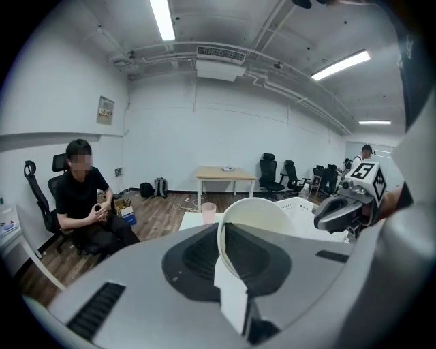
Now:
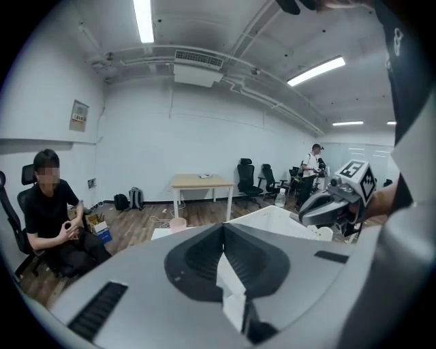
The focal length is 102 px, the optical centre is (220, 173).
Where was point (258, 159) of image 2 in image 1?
[281, 154]
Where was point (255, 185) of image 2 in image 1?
[277, 181]
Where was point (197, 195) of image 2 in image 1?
[218, 187]
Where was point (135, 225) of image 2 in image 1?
[159, 212]
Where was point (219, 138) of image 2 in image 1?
[242, 132]
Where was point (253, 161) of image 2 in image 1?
[276, 156]
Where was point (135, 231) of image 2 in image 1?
[158, 216]
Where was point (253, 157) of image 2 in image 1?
[275, 153]
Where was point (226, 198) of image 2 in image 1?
[247, 192]
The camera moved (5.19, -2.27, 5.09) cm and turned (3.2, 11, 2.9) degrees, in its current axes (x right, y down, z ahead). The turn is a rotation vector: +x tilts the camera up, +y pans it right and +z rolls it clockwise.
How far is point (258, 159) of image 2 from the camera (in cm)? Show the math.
Same point in image 1: (281, 154)
Lens distortion: too large to triangulate
Depth by eye ≈ 299.8 cm
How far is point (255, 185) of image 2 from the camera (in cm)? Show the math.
Same point in image 1: (277, 181)
Lens distortion: small
Without the rotation = (277, 181) rotated by (-3.2, -11, -2.9) degrees = (254, 184)
Shift in x = 254 - 255 = -1 px, too small to triangulate
Depth by eye ≈ 311.4 cm
